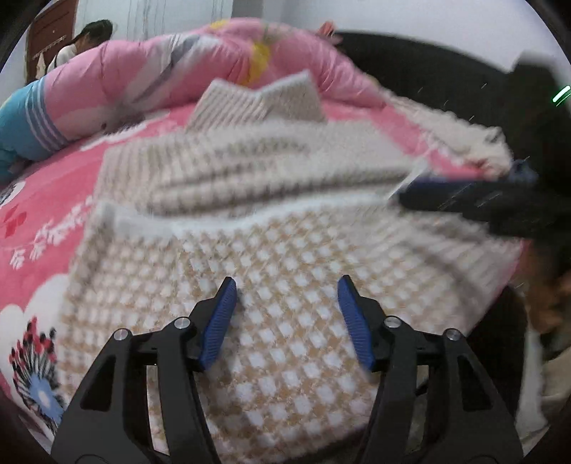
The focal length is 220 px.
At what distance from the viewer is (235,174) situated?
0.653 feet

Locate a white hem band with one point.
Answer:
(200, 222)

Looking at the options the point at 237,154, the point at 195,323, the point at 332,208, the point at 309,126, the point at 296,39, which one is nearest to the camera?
the point at 195,323

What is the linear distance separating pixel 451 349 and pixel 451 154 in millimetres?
600

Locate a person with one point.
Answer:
[89, 36]

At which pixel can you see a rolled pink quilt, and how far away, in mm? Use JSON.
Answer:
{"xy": [150, 71], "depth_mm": 366}

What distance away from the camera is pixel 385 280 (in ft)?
0.422

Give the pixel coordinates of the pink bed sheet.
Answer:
(46, 199)

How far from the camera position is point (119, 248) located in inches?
4.80

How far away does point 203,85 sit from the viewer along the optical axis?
0.488m

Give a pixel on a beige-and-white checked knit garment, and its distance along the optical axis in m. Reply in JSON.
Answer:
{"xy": [285, 221], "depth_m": 0.156}

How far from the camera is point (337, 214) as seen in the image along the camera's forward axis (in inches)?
6.53

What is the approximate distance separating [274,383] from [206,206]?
0.434 ft

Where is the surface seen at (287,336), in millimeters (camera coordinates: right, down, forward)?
(0, 56, 103)

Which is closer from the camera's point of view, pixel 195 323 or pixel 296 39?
pixel 195 323

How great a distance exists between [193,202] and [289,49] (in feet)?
2.044

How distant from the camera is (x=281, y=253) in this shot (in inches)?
5.46

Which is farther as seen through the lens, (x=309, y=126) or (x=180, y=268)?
(x=309, y=126)

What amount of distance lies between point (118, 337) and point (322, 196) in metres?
0.174

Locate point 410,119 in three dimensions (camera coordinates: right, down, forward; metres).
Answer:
(0.443, -0.385, 0.624)

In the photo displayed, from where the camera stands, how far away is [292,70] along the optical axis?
55.5 centimetres

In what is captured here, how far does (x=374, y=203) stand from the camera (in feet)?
0.598
